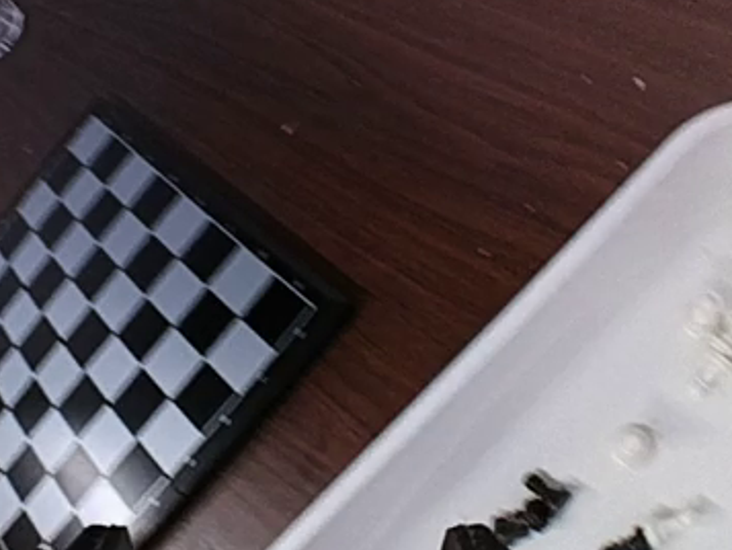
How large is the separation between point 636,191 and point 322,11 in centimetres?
28.9

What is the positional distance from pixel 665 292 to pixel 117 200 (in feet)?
1.142

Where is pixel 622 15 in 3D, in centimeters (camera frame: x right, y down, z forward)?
(16.3, -15.5, 39.2)

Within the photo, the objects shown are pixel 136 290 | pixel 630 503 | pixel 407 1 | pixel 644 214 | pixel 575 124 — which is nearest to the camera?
pixel 644 214

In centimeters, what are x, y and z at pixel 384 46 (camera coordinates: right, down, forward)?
(1.4, -15.0, 44.3)

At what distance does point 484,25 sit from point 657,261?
0.194 meters

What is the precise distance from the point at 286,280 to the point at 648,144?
0.217 m

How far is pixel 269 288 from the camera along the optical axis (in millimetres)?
391

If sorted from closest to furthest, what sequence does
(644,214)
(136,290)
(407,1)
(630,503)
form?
(644,214), (630,503), (136,290), (407,1)

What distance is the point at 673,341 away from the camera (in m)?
0.321

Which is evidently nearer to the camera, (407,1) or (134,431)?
(134,431)

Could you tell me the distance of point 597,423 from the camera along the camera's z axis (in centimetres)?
32.1

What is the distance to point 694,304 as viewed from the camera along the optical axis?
1.058ft

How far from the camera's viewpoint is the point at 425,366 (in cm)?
36.3

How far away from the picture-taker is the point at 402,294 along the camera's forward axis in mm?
382

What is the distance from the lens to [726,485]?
0.290 metres

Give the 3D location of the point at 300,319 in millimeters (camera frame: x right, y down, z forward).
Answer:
(-36, 24, 379)

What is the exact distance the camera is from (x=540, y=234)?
36.6 centimetres

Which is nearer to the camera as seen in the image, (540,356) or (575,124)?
(540,356)

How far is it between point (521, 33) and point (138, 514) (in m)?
0.368

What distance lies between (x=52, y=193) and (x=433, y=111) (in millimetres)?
285

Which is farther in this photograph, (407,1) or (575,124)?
(407,1)

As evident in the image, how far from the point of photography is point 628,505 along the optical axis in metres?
0.303
